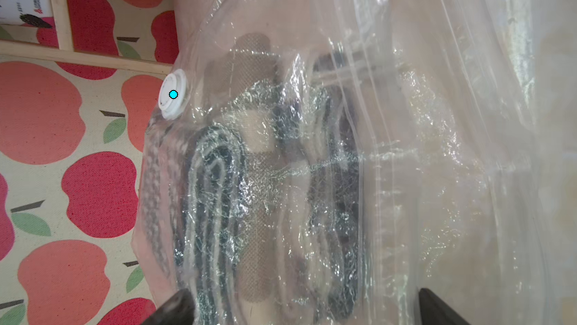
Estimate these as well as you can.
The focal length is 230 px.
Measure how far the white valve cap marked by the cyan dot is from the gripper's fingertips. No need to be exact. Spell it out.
Two hundred seven millimetres
